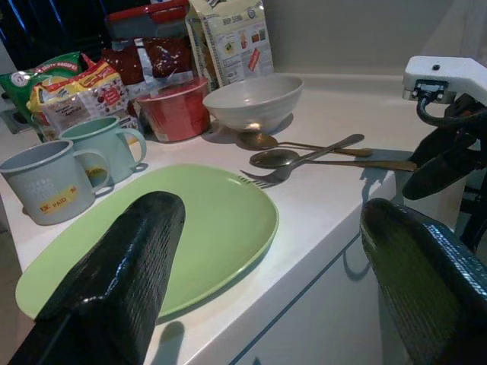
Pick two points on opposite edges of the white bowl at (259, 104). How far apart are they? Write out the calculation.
Physical size ≈ 12.6 cm
Endpoints: (212, 114), (298, 97)
Apparent size = √((298 - 212)² + (114 - 97)²) = 88 px
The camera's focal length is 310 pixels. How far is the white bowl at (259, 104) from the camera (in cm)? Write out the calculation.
Depth = focal length · physical size / apparent size = 310 · 12.6 / 88 = 44.4 cm
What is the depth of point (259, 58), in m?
0.607
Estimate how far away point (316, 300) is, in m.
0.318
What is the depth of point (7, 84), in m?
0.505
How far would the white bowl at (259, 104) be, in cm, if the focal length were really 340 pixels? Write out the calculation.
Depth = focal length · physical size / apparent size = 340 · 12.6 / 88 = 48.7 cm
